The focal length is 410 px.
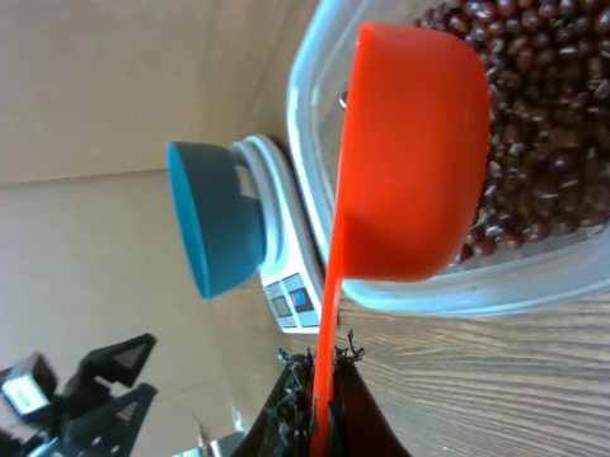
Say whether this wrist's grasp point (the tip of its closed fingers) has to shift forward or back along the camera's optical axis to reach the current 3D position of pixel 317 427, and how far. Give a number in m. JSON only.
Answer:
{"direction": "back", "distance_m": 0.030}

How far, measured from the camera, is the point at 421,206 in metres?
0.089

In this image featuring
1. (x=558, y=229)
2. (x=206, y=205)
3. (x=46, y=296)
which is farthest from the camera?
(x=46, y=296)

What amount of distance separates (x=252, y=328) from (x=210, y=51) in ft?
1.513

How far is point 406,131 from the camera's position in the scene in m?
0.088

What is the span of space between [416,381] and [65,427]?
366mm

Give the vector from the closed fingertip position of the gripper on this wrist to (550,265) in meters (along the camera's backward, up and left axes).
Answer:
(0.004, 0.026, -0.050)

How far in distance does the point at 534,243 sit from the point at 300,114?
117mm

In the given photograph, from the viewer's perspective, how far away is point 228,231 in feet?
1.215

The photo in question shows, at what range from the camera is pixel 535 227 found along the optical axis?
12.0 centimetres

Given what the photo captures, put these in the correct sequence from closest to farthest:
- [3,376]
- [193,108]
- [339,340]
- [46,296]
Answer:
1. [339,340]
2. [3,376]
3. [193,108]
4. [46,296]

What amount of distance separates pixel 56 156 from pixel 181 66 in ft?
1.417

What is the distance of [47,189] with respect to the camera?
105.3 centimetres

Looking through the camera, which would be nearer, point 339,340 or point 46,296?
point 339,340

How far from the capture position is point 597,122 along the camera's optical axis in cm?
10.5

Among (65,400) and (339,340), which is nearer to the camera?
(339,340)

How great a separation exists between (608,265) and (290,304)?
1.261 feet

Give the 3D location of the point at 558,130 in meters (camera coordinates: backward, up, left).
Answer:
(-0.114, 0.028, -0.073)

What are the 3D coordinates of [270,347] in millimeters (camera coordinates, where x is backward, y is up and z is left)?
(-650, -185, 53)

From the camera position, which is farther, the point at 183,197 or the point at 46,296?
the point at 46,296

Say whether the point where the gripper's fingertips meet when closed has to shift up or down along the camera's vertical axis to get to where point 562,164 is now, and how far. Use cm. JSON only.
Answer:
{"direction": "up", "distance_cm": 5.3}

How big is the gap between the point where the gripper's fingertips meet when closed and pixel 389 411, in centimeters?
26.6

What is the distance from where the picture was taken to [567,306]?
163 mm

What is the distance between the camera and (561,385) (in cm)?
17.3

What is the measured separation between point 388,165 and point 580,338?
0.132 metres

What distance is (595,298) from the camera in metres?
0.152

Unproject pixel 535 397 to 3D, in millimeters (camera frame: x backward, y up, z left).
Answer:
(-188, -80, -109)
